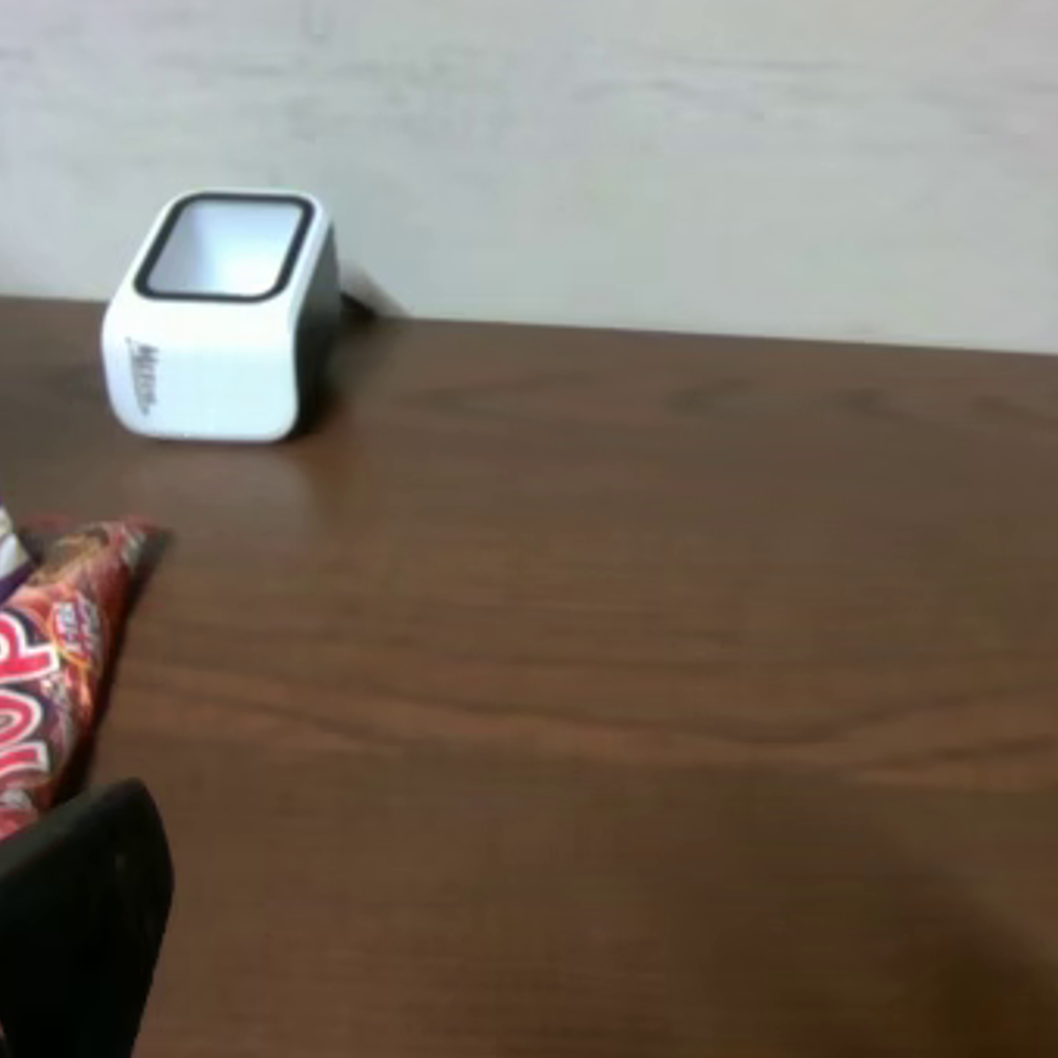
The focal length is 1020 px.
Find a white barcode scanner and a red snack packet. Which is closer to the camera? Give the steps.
White barcode scanner: at (238, 260), depth ≈ 48.7 cm
Red snack packet: at (1, 725), depth ≈ 29.4 cm
Compare the depths: 29.4 < 48.7
Closer to the camera: red snack packet
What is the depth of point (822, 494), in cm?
46.1
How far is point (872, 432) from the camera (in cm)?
51.5
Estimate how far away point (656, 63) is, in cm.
53.7
